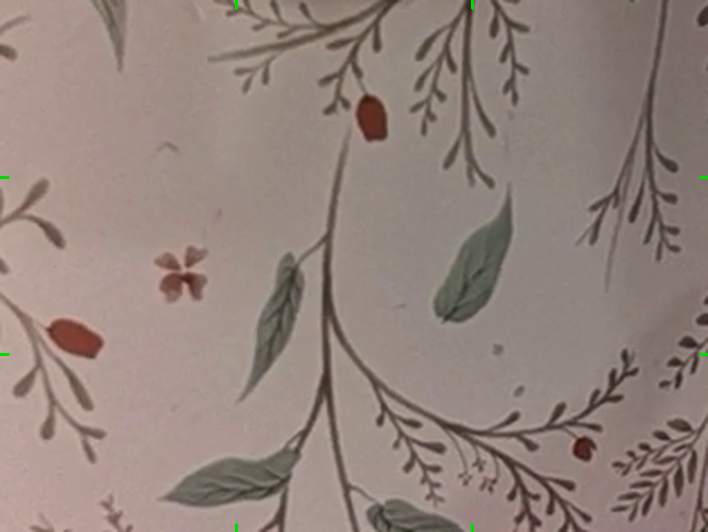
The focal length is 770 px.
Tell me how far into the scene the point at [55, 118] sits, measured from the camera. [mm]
Around 128 millimeters

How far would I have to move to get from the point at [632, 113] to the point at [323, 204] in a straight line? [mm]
Around 61 millimeters

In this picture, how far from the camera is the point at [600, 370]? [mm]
Around 156 millimeters

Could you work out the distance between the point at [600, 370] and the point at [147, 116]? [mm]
Around 104 millimeters

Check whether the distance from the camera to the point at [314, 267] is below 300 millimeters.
Yes

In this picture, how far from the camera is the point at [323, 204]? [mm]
Around 138 millimeters

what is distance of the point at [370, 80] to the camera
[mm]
Around 132 millimeters

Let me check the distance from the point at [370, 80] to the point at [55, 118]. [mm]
Around 57 millimeters

